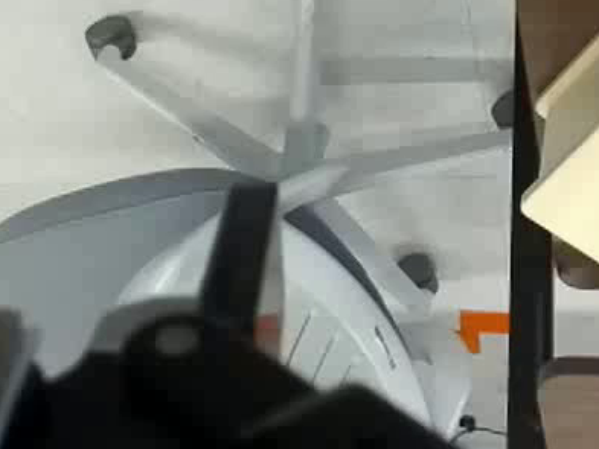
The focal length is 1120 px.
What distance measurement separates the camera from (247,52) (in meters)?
1.748

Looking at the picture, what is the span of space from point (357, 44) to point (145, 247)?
1.743ft

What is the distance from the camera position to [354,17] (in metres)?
1.643

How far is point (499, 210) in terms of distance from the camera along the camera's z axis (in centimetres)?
182.3

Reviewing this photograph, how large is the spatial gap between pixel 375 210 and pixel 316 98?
406mm

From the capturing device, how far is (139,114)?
190.4cm

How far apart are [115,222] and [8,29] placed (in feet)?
2.264

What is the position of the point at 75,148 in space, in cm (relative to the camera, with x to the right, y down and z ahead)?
(-39.0, -13.7, 200.4)

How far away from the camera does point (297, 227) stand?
126.2cm

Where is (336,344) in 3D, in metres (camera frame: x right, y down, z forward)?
(0.042, 0.131, 1.253)

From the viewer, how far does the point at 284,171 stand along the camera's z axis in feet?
4.980

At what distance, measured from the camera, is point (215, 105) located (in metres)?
1.843

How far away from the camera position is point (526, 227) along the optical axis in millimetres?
825

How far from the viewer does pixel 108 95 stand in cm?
189.6

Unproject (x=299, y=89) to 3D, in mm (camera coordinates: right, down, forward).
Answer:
(1, -186, 1523)
